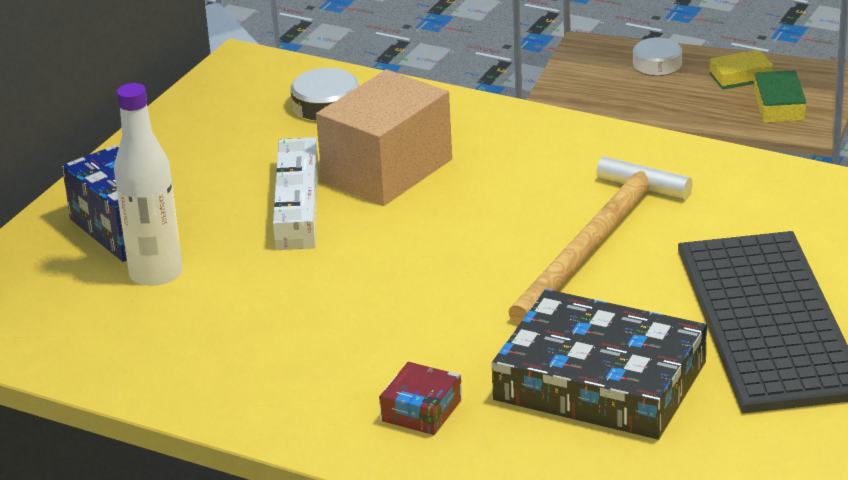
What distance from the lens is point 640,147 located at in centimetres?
270.4

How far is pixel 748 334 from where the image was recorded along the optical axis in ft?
7.688

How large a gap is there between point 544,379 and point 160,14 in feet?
2.969

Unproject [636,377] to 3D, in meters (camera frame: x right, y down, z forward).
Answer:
(0.210, 0.136, 2.237)

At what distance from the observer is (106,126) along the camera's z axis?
2849 mm

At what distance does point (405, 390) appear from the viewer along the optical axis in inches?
89.15

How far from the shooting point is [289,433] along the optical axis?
226.8 centimetres

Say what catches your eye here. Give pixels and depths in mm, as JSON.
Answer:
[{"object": "box", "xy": [384, 136], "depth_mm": 2577}]

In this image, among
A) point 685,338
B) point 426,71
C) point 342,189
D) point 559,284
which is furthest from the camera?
point 426,71

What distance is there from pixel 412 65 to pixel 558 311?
2.413 meters

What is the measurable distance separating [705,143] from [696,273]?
0.301 m

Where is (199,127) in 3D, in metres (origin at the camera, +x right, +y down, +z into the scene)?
(-0.277, -0.139, 2.796)

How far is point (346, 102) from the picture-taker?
103.90 inches

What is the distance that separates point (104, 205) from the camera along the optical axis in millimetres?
2529

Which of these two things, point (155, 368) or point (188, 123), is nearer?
point (155, 368)

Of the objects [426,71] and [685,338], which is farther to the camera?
[426,71]

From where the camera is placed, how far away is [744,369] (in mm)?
2293

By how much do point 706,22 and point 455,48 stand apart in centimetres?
53.9
